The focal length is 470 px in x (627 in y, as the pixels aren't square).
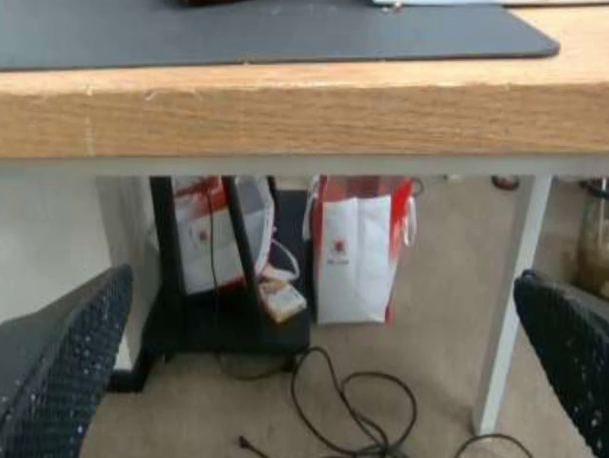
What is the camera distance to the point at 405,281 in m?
1.443

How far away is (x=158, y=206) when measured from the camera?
1113 mm

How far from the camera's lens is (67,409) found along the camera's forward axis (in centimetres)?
8.8

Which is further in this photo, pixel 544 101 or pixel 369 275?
pixel 369 275

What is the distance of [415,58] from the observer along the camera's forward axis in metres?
0.198

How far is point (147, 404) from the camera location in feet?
3.659

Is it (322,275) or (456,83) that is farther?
(322,275)

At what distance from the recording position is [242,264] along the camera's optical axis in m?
1.143

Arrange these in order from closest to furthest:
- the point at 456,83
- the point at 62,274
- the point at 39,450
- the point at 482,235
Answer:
the point at 39,450 < the point at 456,83 < the point at 62,274 < the point at 482,235

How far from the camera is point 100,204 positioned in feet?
3.177

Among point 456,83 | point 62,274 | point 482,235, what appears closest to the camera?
point 456,83

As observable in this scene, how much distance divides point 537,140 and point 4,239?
110.3 cm

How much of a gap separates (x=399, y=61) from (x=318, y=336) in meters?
1.108

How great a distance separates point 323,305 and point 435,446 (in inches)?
16.05

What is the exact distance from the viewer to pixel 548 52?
0.649 ft

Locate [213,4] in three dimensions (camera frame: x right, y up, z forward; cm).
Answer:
(-5.8, 10.7, 30.1)

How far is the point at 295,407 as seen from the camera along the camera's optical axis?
1101 millimetres

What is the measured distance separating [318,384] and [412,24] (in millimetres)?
984

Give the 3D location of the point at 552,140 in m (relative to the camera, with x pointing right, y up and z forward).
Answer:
(0.095, 0.025, 0.185)

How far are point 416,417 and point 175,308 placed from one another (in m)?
0.640

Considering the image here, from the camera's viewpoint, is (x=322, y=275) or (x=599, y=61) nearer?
(x=599, y=61)

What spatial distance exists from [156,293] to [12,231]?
0.394 m

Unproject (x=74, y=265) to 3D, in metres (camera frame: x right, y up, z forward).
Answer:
(-0.513, -0.062, 1.021)
